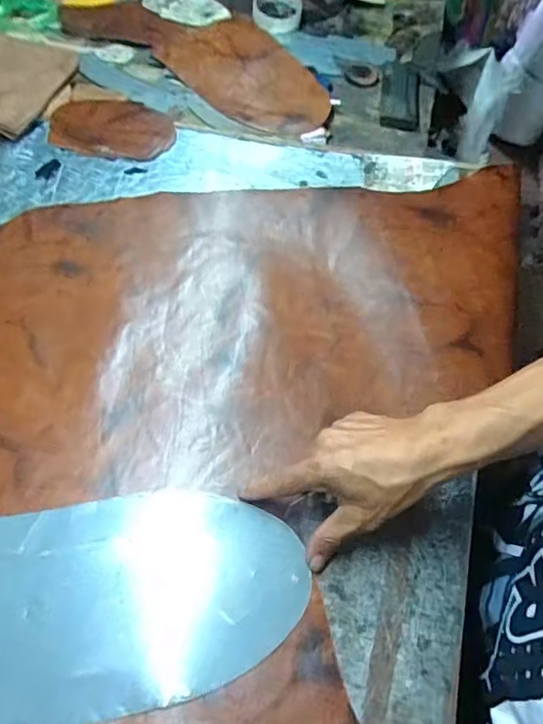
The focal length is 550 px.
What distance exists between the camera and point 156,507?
45.0 cm

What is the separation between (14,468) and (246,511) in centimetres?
20.2

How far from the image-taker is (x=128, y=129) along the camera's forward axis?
0.72 metres

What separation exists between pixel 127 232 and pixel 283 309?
208 mm

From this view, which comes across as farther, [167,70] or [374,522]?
[167,70]

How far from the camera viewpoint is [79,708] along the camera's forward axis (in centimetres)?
37.2

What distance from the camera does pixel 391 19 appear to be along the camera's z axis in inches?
39.79

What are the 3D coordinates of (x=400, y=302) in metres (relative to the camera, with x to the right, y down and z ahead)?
(0.131, -0.061, 0.559)

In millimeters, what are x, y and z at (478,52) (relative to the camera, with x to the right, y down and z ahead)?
(433, -648, 1148)

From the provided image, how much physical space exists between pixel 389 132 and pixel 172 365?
0.49 m

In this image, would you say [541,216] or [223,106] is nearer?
[223,106]

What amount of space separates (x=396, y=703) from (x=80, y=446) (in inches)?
12.49

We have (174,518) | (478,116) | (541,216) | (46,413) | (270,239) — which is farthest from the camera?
(541,216)

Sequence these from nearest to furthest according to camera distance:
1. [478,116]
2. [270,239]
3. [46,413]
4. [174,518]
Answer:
[174,518] < [46,413] < [270,239] < [478,116]

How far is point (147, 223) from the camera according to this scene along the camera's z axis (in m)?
0.63

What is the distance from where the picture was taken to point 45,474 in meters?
0.47

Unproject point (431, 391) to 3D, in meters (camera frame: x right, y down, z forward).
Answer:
(0.148, 0.027, 0.507)

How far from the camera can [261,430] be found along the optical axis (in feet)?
1.61

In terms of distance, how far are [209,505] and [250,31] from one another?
780 millimetres

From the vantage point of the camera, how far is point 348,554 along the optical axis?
0.44 m

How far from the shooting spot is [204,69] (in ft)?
2.70

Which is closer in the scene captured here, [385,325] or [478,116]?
[385,325]

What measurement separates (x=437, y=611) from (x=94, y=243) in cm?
49.8
